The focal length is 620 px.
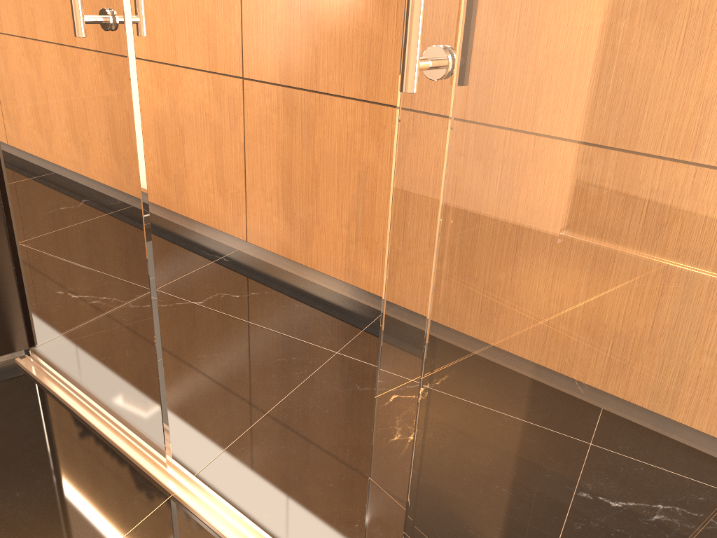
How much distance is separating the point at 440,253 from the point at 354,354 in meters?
1.62

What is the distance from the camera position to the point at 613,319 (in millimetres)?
790

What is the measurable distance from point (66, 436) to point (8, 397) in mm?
331

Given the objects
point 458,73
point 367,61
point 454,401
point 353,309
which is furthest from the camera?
point 353,309

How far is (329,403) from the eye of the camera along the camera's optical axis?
2.20 m

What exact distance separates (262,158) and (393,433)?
209cm

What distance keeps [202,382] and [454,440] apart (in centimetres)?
145

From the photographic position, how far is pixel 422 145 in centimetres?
94

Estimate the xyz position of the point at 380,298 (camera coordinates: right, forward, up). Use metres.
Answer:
(0.10, 2.84, -0.13)

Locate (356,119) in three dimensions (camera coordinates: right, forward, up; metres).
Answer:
(-0.01, 2.56, 0.62)

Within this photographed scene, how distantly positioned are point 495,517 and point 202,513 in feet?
3.19

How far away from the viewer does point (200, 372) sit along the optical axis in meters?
2.33

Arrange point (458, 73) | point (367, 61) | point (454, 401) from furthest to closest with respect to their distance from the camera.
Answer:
point (367, 61) → point (454, 401) → point (458, 73)

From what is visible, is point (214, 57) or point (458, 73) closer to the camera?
point (458, 73)

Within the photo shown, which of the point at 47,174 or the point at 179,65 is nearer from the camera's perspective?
the point at 47,174

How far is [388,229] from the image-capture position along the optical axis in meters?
1.03

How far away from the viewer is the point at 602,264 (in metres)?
0.78

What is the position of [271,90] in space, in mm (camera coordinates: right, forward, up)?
(-397, 2830, 812)

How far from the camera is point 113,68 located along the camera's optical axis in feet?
4.64

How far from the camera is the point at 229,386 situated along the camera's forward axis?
226cm

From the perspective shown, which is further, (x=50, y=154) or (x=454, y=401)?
(x=50, y=154)

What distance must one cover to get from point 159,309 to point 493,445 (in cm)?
210

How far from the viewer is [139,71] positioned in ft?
11.3
